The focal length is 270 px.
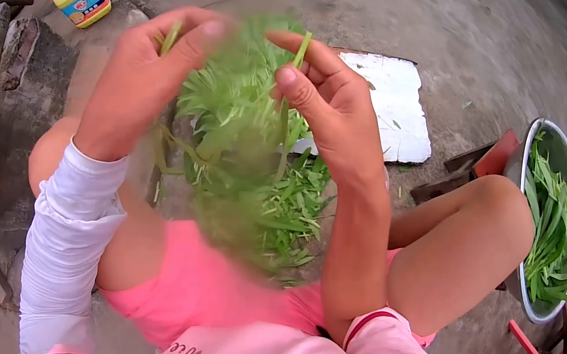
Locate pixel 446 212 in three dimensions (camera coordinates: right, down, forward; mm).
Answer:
(211, 40, 302)

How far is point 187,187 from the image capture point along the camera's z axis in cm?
66.0

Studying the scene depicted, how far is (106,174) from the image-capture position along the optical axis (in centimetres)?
16.1

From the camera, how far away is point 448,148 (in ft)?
2.40

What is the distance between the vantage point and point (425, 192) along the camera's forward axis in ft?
2.03

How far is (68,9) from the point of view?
0.51 m

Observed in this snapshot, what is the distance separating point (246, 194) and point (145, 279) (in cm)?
38.8

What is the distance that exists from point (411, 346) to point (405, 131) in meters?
0.59

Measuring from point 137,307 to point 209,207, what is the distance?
393 millimetres

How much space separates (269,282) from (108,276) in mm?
440

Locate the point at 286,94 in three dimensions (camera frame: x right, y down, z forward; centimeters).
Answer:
(0.3, -5.9, 19.1)

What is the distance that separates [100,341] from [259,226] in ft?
1.82

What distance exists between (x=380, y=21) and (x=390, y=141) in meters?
0.43

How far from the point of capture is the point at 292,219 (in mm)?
629

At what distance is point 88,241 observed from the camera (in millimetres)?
169

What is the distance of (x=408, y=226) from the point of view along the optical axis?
0.36m

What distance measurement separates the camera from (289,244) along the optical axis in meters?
0.63

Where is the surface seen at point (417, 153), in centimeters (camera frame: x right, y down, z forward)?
(37.2, -6.9, 68.9)
